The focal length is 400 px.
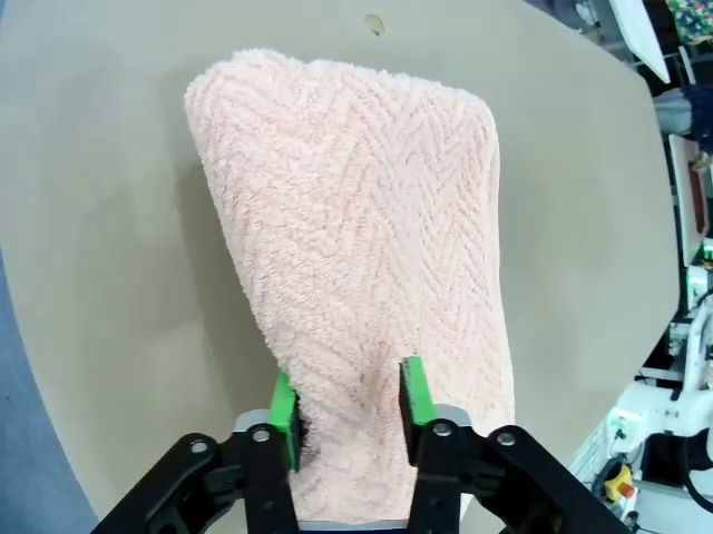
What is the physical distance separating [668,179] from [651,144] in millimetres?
173

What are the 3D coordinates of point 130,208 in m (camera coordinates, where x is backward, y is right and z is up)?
(-0.182, -0.114, 0.033)

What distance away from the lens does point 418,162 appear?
17.7 centimetres

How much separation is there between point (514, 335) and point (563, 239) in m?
0.140

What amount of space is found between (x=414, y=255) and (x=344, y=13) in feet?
0.651

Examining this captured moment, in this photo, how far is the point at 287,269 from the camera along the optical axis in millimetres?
149

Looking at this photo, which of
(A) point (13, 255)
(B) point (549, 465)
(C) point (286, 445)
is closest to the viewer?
(B) point (549, 465)

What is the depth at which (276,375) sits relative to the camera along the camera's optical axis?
0.229 m

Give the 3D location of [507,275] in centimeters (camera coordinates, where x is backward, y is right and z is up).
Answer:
(-34.9, 13.8, -0.2)

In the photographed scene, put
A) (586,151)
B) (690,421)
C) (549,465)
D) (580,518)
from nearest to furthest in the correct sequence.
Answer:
1. (580,518)
2. (549,465)
3. (586,151)
4. (690,421)

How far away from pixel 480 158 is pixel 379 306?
0.098 meters

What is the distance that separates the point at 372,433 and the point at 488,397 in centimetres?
8.8

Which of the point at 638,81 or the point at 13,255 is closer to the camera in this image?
the point at 13,255

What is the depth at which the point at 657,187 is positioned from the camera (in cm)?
70.8

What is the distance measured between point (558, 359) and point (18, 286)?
483 mm

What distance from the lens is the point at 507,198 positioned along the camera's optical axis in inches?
13.81

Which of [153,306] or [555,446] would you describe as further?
[555,446]

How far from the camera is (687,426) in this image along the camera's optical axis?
66.2cm

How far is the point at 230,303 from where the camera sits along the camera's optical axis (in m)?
0.213

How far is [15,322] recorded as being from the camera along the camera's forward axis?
0.482ft

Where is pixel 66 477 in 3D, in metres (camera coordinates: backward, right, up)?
(-0.159, -0.158, -0.112)

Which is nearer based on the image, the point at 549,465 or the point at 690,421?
the point at 549,465

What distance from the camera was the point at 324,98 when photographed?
153mm
